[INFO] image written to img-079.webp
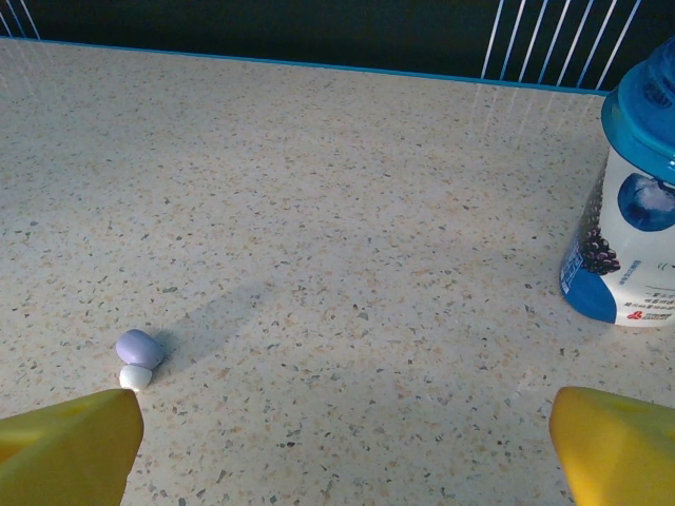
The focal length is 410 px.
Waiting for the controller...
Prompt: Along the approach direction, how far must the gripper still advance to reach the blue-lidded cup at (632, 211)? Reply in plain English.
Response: Ignoring sideways offset, the blue-lidded cup at (632, 211) is ahead of the fingertips along the approach axis by 7.9 cm.

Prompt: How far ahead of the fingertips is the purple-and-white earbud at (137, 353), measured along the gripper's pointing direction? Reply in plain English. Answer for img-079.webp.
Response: The forward offset of the purple-and-white earbud at (137, 353) from the gripper's fingertips along the gripper's pointing direction is 7.1 cm.

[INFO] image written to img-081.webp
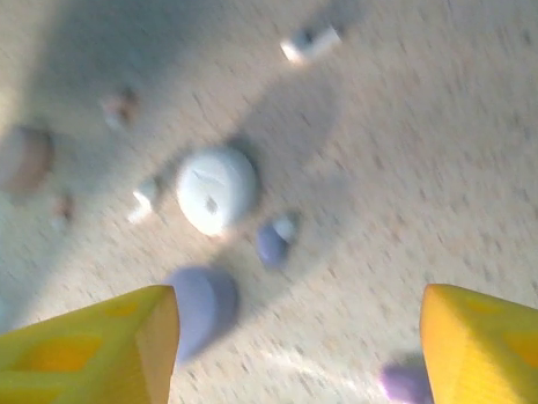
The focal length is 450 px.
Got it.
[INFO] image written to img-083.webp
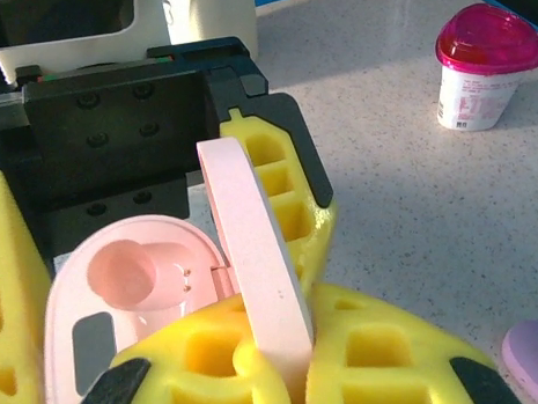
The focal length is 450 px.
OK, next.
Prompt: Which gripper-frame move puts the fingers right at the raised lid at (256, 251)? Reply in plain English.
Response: In gripper coordinates, the offset from the fingertips to the raised lid at (256, 251) is 0.7 cm to the left, 2.3 cm up and 1.0 cm back.

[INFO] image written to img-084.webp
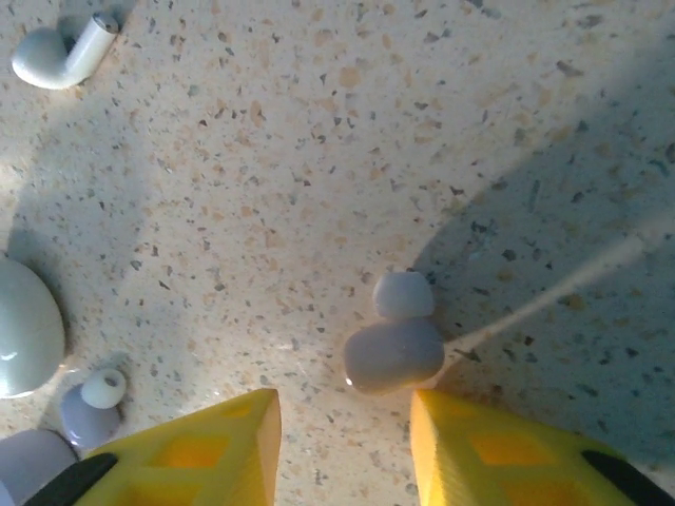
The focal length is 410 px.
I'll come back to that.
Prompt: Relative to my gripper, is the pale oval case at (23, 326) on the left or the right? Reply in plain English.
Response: From the hand's current position, the pale oval case at (23, 326) is to the left.

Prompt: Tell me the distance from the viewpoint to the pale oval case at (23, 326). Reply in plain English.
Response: From the lens, the pale oval case at (23, 326) is about 13.1 cm away.

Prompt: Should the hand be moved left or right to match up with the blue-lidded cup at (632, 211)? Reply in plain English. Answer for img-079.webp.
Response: Aligning the TCP with the blue-lidded cup at (632, 211) requires a shift to the right.

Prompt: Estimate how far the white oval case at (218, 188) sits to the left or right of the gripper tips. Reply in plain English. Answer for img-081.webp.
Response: The sideways correction needed to align the end effector with the white oval case at (218, 188) is 4.2 cm to the left.

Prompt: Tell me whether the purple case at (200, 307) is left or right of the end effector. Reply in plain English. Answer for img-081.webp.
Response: To grasp the purple case at (200, 307), the jaws have to slide left.

